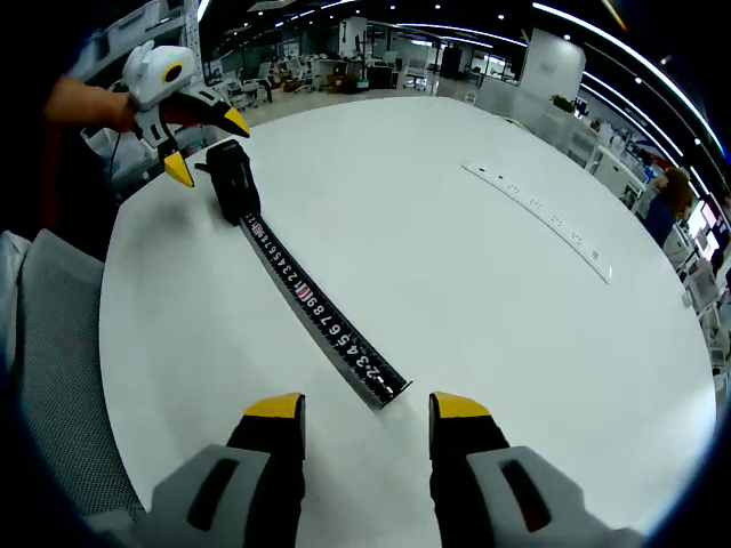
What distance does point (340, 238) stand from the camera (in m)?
0.234

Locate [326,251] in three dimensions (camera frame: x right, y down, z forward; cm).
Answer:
(-4.3, -2.9, 22.4)

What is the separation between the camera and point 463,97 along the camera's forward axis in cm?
383.0

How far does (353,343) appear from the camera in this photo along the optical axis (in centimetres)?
15.7

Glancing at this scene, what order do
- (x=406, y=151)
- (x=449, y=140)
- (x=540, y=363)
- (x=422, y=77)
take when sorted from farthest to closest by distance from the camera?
1. (x=422, y=77)
2. (x=449, y=140)
3. (x=406, y=151)
4. (x=540, y=363)

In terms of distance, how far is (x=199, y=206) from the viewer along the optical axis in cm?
26.7

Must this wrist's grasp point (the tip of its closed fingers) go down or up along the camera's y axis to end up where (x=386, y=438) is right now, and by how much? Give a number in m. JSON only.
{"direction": "down", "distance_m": 0.042}

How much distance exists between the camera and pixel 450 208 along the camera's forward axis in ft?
0.901

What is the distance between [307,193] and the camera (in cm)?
27.6

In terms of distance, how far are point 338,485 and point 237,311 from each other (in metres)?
0.158

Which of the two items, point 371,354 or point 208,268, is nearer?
point 371,354

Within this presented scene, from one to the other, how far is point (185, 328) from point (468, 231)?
1.003 ft

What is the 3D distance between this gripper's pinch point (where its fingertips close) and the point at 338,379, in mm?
43

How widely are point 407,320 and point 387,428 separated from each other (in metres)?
0.085

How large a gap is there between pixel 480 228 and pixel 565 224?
0.642 ft

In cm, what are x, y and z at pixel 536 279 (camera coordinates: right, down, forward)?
(17.9, -0.3, 22.0)

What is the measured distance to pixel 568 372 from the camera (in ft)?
0.523

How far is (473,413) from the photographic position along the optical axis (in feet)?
0.263

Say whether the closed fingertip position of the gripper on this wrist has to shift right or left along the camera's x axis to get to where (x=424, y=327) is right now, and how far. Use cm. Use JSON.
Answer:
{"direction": "right", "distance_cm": 3.7}

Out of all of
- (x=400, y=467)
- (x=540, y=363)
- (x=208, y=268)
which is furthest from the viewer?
(x=208, y=268)

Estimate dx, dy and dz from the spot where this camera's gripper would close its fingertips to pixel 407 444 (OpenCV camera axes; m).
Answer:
(0.020, 0.046, 0.008)

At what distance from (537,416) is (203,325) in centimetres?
29.1

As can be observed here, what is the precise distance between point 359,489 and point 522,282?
0.771 ft

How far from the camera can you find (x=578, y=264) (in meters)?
0.241

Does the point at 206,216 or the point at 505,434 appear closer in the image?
the point at 505,434

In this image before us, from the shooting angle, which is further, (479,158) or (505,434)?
(479,158)

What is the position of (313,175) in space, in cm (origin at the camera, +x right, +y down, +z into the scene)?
(-8.0, -14.7, 30.3)
